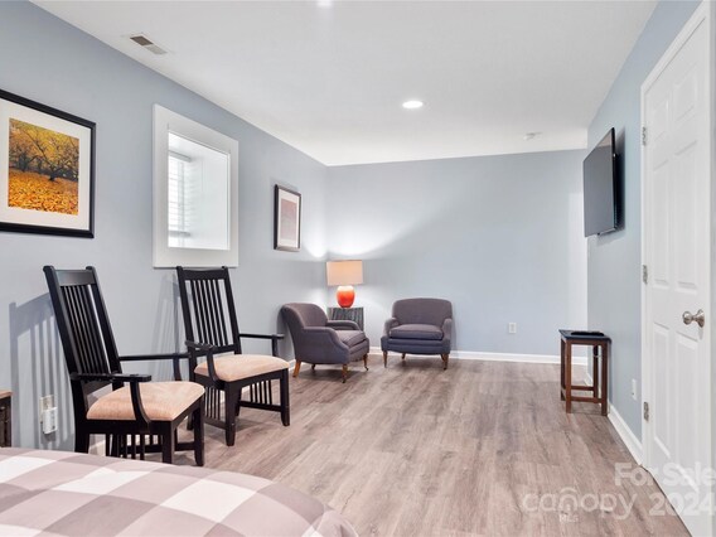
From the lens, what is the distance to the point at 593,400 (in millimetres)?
3756

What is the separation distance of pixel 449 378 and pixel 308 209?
8.46 ft

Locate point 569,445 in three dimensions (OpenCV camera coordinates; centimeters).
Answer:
(129, 109, 304)

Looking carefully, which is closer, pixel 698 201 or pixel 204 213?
pixel 698 201

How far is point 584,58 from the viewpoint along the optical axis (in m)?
3.22

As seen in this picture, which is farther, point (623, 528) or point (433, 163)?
point (433, 163)

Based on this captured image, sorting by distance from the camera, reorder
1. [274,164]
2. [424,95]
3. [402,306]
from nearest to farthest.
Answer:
1. [424,95]
2. [274,164]
3. [402,306]

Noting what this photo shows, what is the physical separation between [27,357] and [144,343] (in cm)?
83

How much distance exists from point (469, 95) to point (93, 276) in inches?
117

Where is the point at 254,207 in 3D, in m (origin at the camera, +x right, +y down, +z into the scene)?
(-0.99, -0.58, 4.60)

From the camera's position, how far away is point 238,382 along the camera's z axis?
10.0ft

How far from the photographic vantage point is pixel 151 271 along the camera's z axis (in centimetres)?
326

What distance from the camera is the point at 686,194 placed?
6.93 feet

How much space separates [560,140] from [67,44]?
4.64m

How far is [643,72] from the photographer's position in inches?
110

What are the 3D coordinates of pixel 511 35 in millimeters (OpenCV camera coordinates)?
(894, -1361, 2888)

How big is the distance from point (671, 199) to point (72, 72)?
3147 millimetres

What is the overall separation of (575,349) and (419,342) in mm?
1860

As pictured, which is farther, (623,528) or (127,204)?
(127,204)

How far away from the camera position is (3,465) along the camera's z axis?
1002mm

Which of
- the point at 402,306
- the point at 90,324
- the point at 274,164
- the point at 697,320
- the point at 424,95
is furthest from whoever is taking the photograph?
the point at 402,306

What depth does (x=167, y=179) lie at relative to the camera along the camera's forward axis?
11.1 feet

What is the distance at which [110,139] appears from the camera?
2.91 metres
